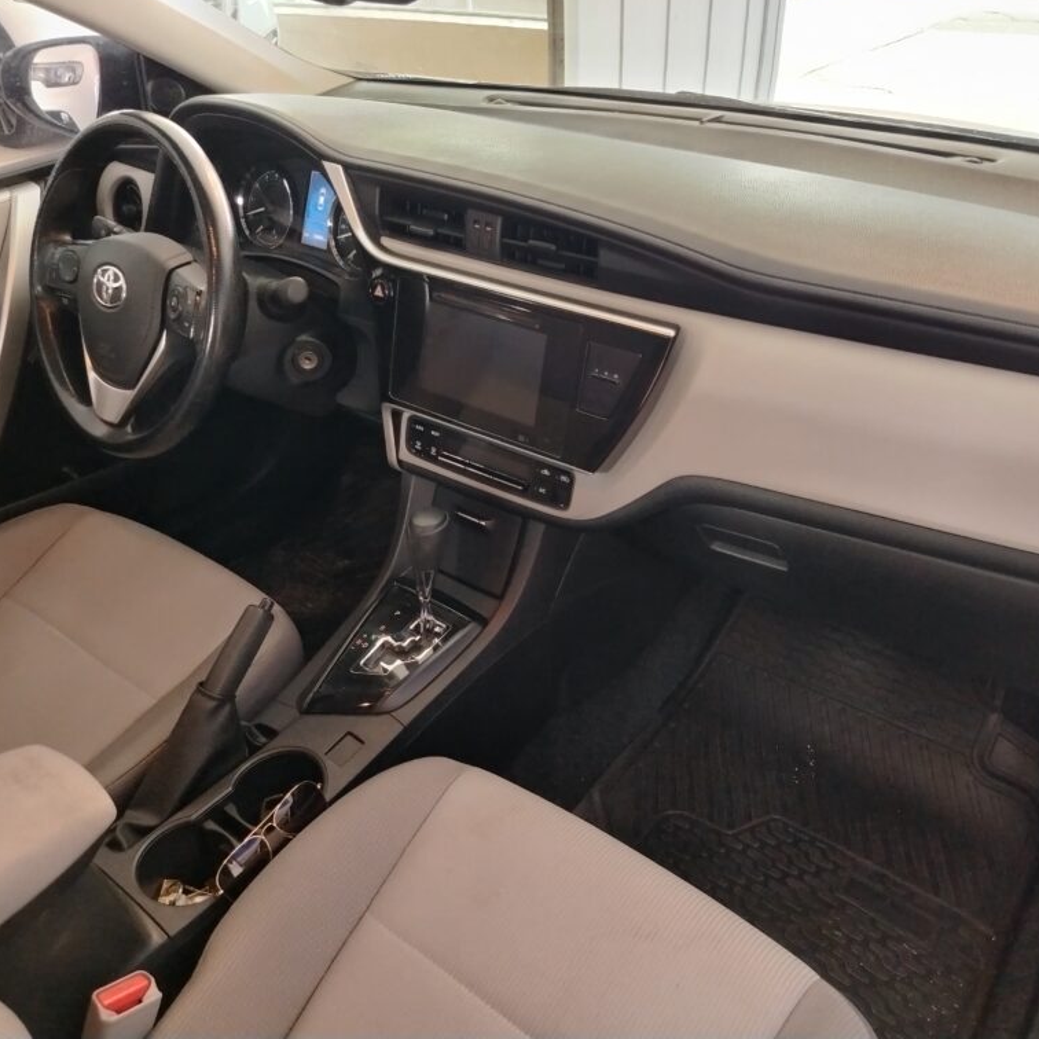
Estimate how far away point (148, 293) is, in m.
1.051
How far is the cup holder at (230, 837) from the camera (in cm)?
95.3
